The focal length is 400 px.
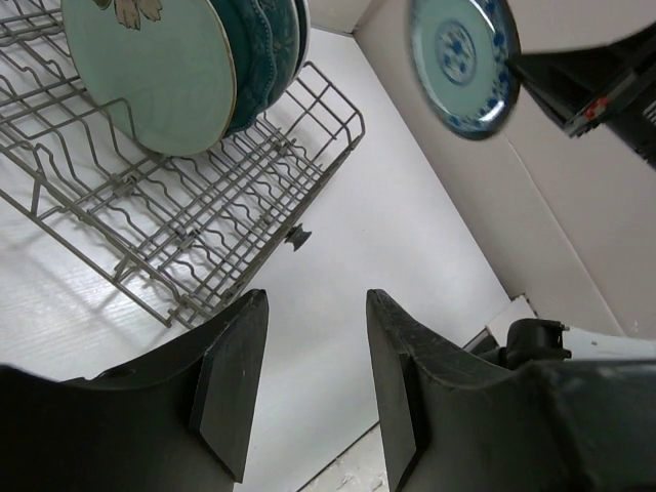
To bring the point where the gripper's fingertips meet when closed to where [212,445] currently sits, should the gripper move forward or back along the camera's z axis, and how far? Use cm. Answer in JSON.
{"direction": "back", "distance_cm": 6.6}

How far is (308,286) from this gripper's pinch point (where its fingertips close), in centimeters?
36.8

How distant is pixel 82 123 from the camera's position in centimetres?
42.4

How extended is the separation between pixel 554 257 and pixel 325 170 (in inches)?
19.82

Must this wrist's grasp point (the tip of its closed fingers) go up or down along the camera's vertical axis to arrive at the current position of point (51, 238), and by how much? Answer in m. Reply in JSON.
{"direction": "up", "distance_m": 0.028}

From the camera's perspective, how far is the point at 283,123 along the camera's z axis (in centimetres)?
63.1

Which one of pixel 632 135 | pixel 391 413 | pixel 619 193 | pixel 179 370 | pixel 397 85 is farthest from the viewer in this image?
pixel 397 85

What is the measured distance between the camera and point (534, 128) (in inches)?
30.24

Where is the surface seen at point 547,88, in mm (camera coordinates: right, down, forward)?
(191, -144, 350)

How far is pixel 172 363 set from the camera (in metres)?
0.079

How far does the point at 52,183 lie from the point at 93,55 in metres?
0.142

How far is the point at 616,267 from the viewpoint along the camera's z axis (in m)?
0.721

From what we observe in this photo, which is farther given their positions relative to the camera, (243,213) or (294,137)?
(294,137)

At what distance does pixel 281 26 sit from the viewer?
0.431m

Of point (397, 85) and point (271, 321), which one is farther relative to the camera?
point (397, 85)

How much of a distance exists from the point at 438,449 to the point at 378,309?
0.059 m

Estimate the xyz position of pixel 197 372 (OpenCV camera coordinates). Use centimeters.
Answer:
(-2.5, 2.3, 7.6)

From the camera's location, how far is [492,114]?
0.359 m

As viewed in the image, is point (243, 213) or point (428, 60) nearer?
point (428, 60)

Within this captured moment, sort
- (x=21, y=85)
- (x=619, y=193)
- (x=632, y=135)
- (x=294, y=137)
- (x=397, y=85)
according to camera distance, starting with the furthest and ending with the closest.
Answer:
(x=397, y=85) > (x=619, y=193) > (x=294, y=137) > (x=21, y=85) > (x=632, y=135)

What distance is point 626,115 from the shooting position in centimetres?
32.8

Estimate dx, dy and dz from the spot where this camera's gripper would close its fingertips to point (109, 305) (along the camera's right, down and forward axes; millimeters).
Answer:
(-196, 33, 214)

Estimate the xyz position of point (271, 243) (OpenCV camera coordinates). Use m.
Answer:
(-0.062, -0.009, 0.420)

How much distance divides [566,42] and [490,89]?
494 millimetres

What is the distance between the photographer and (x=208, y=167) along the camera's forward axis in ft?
1.647

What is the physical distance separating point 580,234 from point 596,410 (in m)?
0.850

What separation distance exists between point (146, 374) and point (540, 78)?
0.395 meters
